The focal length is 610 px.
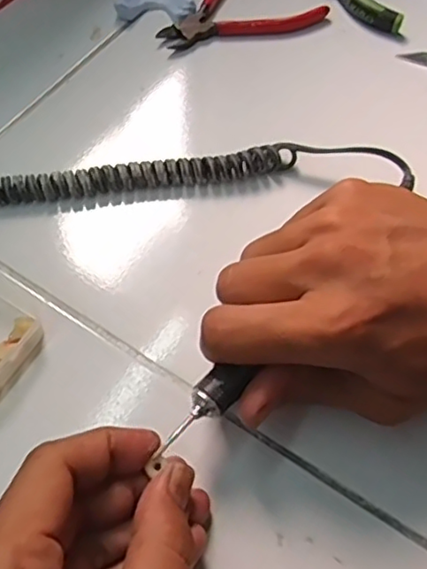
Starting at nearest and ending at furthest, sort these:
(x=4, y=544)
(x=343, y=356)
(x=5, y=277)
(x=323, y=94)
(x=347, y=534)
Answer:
(x=4, y=544) → (x=343, y=356) → (x=347, y=534) → (x=5, y=277) → (x=323, y=94)

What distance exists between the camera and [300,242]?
269mm

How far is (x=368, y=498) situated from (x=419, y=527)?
22 mm

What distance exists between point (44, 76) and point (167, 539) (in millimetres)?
388

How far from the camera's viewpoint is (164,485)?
246 mm

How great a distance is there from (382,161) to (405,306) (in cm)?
12.8

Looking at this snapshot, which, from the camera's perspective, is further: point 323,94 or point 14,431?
point 323,94

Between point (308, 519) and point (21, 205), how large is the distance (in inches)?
8.38

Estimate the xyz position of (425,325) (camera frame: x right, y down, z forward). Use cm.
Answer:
(8.3, 1.4, 24.9)

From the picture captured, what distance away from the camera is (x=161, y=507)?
0.782ft

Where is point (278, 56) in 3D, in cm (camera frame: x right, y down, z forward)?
(4.6, -16.4, 41.9)

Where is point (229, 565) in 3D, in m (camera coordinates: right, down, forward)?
(0.006, 0.109, 0.267)

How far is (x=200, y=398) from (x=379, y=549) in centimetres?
9.6

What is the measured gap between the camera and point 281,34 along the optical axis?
0.41m

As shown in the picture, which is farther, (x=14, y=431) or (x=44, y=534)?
(x=14, y=431)

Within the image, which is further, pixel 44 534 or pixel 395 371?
pixel 395 371

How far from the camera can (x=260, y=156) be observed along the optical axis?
1.151 ft

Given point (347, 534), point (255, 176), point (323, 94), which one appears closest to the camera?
point (347, 534)

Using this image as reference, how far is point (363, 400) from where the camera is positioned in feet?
0.87

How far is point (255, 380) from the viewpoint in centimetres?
26.1

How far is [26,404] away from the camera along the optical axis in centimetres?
29.4

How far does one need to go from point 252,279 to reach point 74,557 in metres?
0.13

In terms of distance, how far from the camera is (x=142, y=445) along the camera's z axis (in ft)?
0.83
